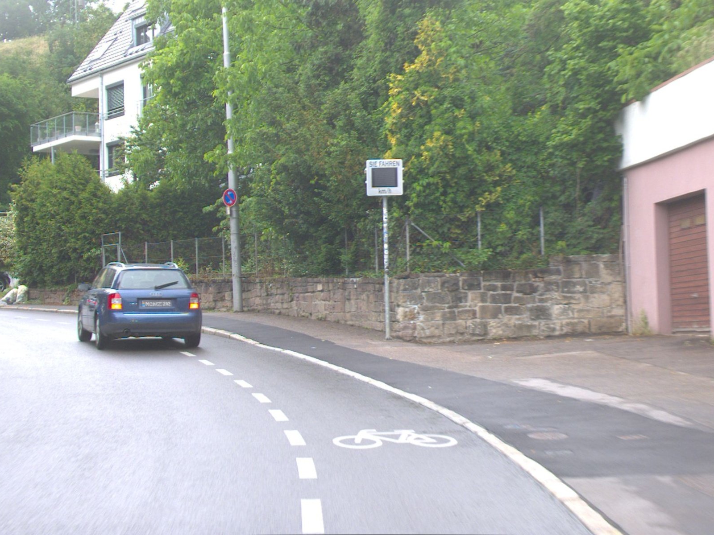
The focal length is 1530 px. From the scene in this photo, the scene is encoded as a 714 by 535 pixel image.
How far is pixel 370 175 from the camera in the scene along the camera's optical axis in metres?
28.6

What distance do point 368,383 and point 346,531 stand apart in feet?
33.7

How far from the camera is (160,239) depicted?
1847 inches

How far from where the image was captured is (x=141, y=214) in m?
46.3

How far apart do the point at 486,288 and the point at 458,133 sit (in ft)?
8.96

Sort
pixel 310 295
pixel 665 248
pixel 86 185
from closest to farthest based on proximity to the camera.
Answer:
1. pixel 665 248
2. pixel 310 295
3. pixel 86 185

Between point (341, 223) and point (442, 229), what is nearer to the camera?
point (442, 229)

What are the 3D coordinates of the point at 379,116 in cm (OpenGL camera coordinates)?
(44, 286, -2920)

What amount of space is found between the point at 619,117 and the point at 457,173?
2971 millimetres

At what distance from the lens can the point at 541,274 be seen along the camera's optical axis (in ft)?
86.9

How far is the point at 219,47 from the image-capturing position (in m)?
44.6

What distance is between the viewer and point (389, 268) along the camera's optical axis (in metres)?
28.8

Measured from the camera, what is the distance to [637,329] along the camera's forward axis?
85.7 ft

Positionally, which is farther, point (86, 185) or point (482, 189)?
point (86, 185)

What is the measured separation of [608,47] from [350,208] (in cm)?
613

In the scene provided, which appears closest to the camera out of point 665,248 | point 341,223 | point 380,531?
point 380,531

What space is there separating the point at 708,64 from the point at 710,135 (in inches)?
89.0

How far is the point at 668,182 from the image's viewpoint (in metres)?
24.4

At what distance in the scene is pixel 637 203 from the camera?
2603 centimetres

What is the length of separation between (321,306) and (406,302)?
5291 millimetres

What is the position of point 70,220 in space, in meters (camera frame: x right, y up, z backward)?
(-8.93, 1.47, -47.80)

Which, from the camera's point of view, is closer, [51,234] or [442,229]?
[442,229]

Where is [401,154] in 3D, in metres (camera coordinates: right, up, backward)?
(0.78, 1.97, -26.86)
